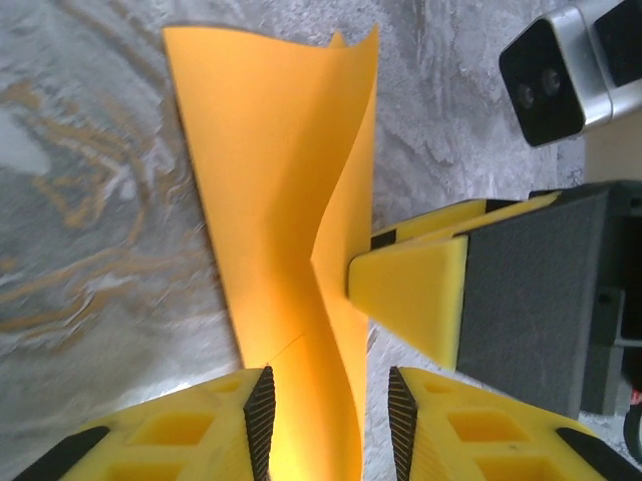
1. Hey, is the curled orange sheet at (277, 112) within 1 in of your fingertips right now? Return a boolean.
false
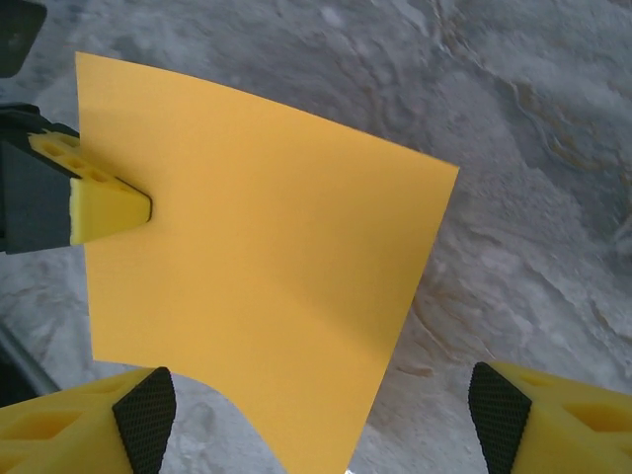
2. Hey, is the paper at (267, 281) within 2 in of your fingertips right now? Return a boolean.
false
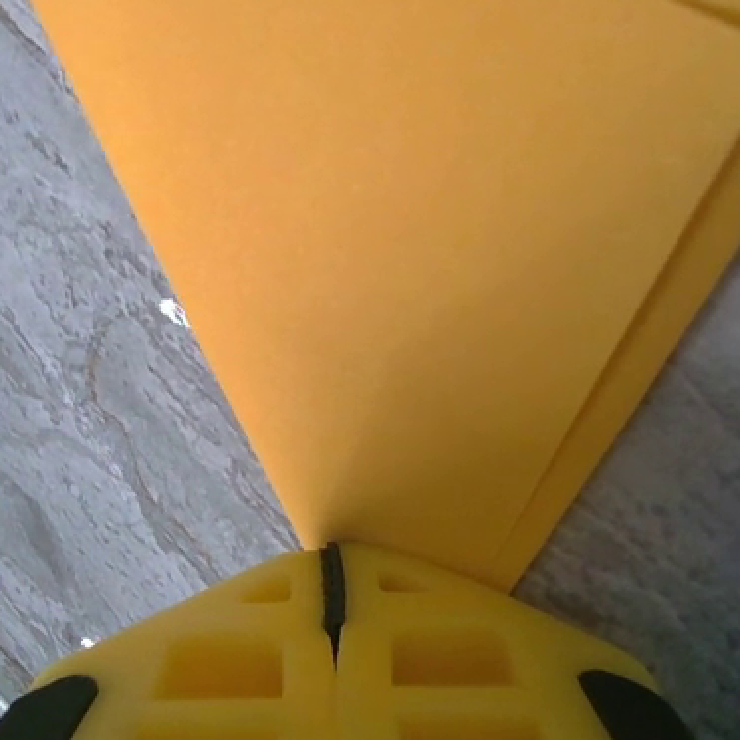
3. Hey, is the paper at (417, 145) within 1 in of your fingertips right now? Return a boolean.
false
